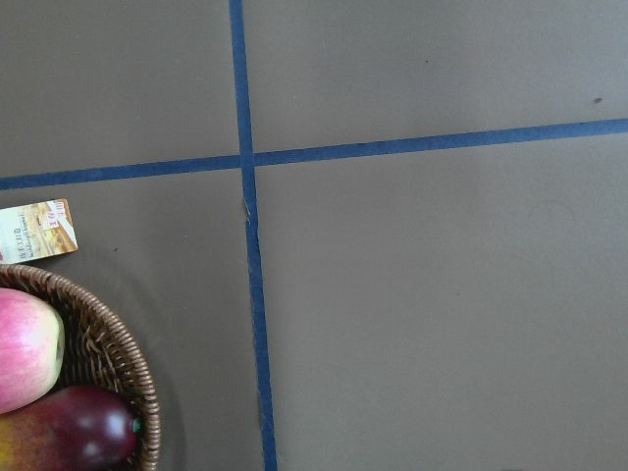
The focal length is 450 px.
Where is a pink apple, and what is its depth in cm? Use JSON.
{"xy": [31, 326], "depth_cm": 28.7}
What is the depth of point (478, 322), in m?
0.337
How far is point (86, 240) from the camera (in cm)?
35.6
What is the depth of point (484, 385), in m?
0.337
